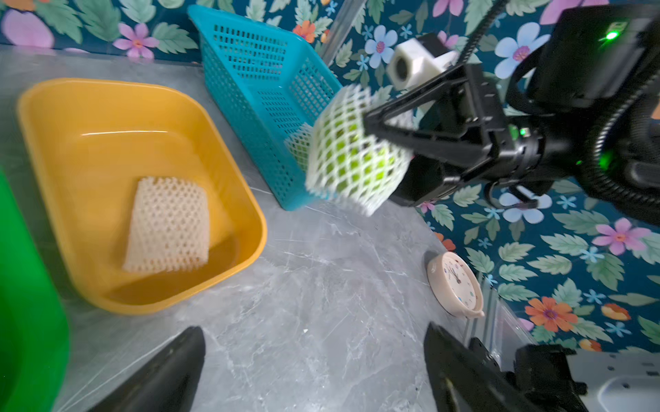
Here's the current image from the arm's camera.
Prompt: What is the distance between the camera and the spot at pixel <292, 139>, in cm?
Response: Maybe 37.9 cm.

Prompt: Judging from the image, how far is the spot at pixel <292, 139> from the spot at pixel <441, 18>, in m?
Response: Approximately 0.455 m.

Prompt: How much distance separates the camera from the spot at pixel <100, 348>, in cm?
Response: About 19.6 cm from the camera.

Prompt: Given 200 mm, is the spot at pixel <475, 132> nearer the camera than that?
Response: Yes

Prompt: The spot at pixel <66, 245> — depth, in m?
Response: The camera is 0.173 m from the spot at pixel <66, 245>.

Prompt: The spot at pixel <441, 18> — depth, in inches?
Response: Roughly 20.3 in from the viewpoint.

